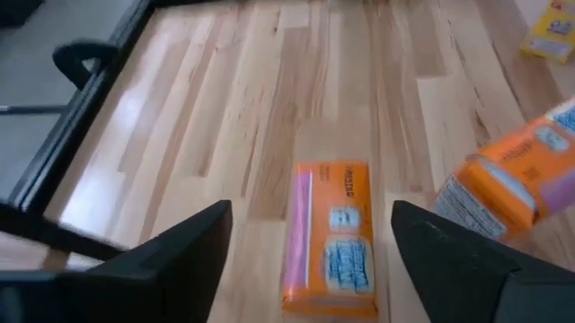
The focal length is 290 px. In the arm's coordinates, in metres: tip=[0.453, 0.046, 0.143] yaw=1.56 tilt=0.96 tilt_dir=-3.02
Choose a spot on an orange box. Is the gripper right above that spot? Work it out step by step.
Orange box: pixel (330, 274)
Going straight down, the gripper lands at: (322, 234)
Error right in the image ≈ 0.002 m
Error up in the image ≈ -0.017 m
Image right, in the arm's axes = (cos(yaw), sin(yaw)) = (cos(1.56), sin(1.56)) = (0.011, 1.000)
Image up, in the arm's axes = (-sin(yaw), cos(yaw)) = (-1.000, 0.011)
Move = error right · image right + error up · image up = 0.002 · (0.011, 1.000) + (-0.017) · (-1.000, 0.011) = (0.017, 0.002) m
New position = tip + move = (0.453, 0.046) + (0.017, 0.002) = (0.470, 0.048) m
Length of the move = √(0.017² + 0.002²) = 0.017 m
Lined up (within 0.02 m)? 0.017 < 0.02, so yes
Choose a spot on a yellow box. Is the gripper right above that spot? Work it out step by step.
Yellow box: pixel (550, 39)
Going straight down, the gripper lands at: (322, 234)
Error right in the image ≈ 0.240 m
Error up in the image ≈ 0.227 m
Image right, in the arm's axes = (cos(yaw), sin(yaw)) = (cos(1.56), sin(1.56)) = (0.011, 1.000)
Image up, in the arm's axes = (-sin(yaw), cos(yaw)) = (-1.000, 0.011)
Move = error right · image right + error up · image up = 0.240 · (0.011, 1.000) + 0.227 · (-1.000, 0.011) = (-0.224, 0.242) m
New position = tip + move = (0.453, 0.046) + (-0.224, 0.242) = (0.229, 0.288) m
Length of the move = √((-0.224)² + 0.242²) = 0.330 m
Lined up (within 0.02 m)? 0.330 ≥ 0.02, so no
